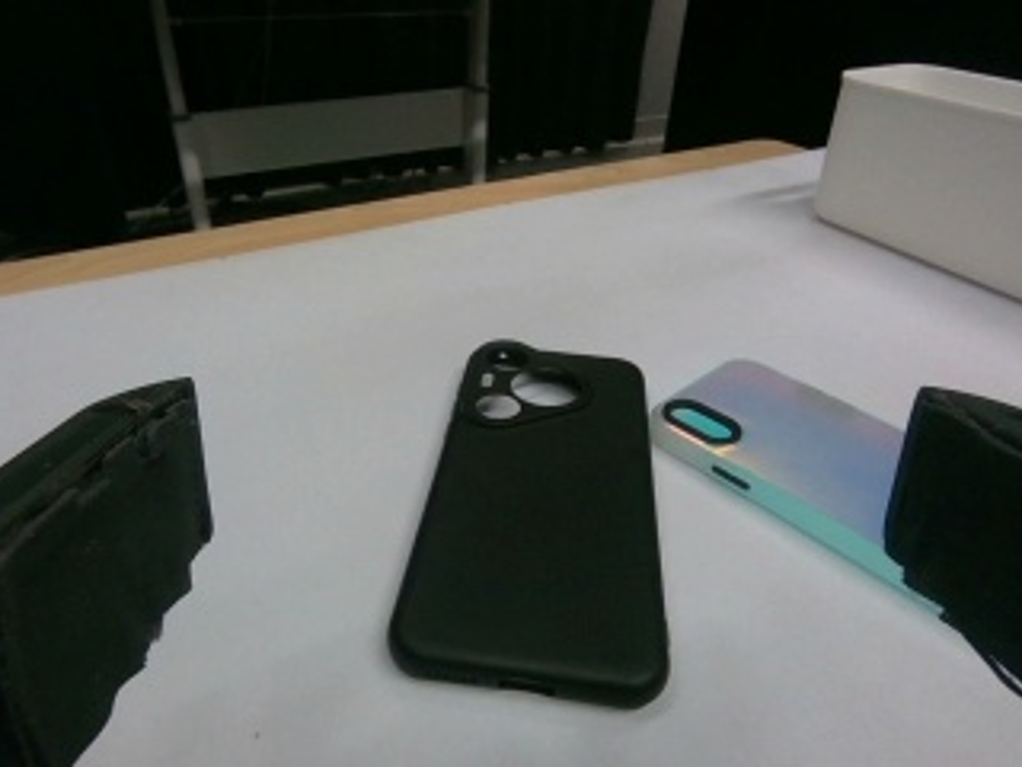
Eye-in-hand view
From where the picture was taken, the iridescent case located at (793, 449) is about 27 cm away.
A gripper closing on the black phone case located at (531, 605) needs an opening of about 7 cm.
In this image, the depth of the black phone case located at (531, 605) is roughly 20 cm.
